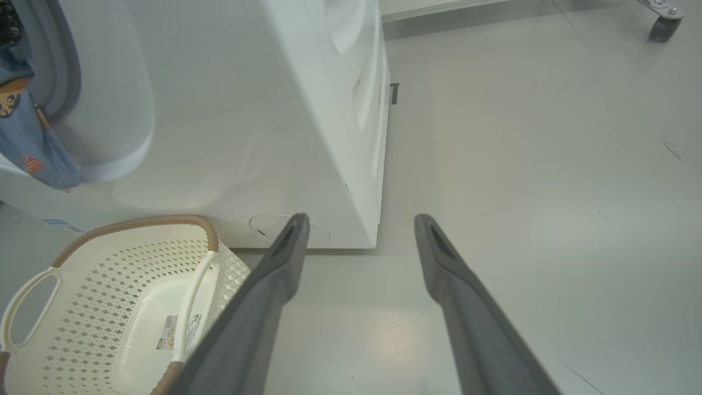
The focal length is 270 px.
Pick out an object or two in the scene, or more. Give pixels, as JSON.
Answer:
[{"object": "small grey caster wheel", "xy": [659, 27]}]

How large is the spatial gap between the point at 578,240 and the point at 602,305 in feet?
0.29

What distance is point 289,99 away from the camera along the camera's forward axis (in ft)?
0.63

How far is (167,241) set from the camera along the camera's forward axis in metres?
0.39

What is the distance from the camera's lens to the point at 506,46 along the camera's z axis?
0.65 m

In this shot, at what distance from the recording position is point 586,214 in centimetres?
36.8

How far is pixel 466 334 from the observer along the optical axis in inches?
2.57

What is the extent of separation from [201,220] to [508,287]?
39.9 cm

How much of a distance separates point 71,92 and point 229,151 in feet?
0.49

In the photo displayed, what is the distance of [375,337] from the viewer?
345 mm

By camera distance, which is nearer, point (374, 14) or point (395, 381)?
point (395, 381)

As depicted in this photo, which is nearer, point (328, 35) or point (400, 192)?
point (328, 35)

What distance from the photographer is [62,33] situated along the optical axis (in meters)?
0.18

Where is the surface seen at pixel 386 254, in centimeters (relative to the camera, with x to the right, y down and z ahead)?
(5.7, 5.7, 41.0)

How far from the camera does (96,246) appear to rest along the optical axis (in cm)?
39.2

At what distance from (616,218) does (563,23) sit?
1.983ft

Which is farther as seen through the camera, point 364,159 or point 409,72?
point 409,72

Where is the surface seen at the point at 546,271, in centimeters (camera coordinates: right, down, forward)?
(25.5, 7.0, 33.9)
